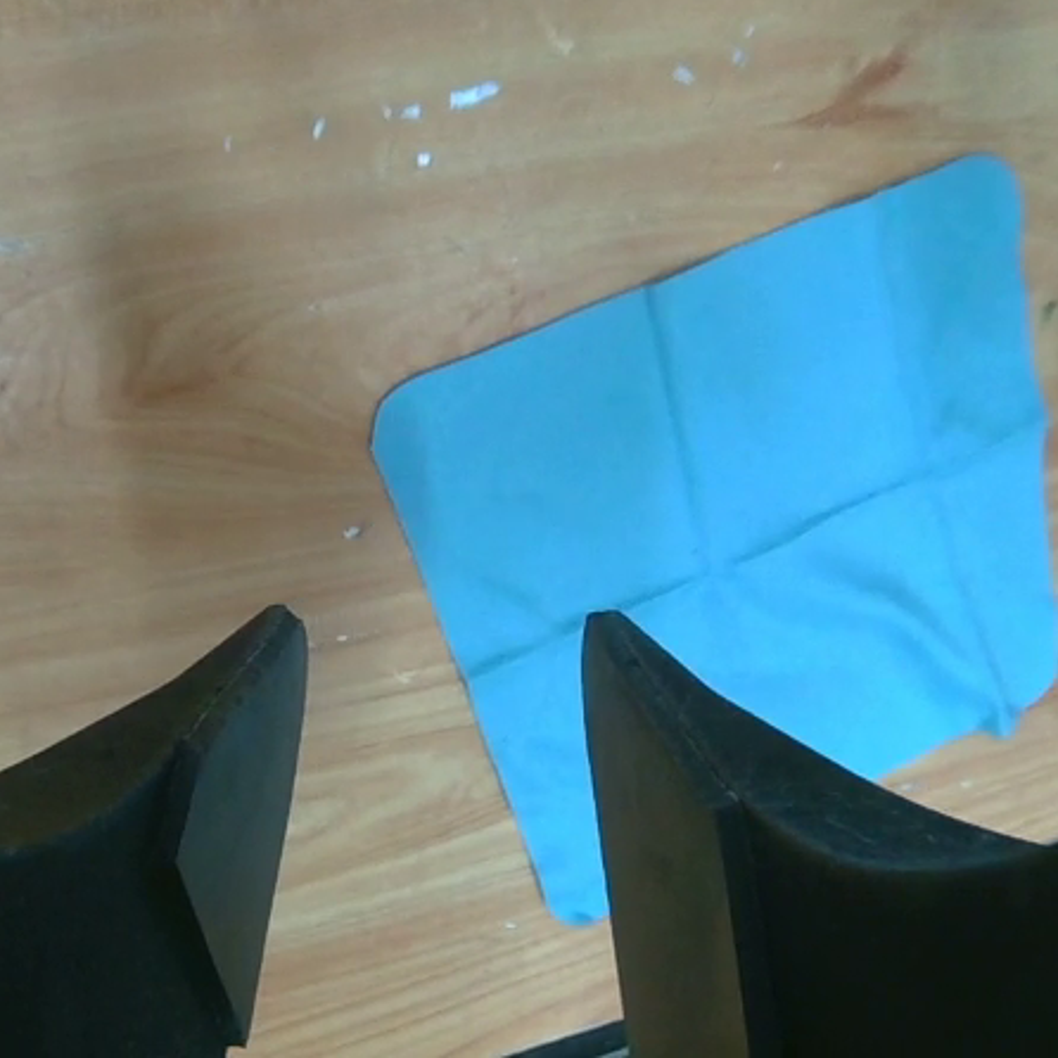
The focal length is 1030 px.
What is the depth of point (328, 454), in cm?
18.3
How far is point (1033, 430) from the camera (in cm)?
22.1
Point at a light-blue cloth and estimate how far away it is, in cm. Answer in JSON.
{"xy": [736, 459], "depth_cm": 20.5}
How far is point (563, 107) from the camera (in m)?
0.17
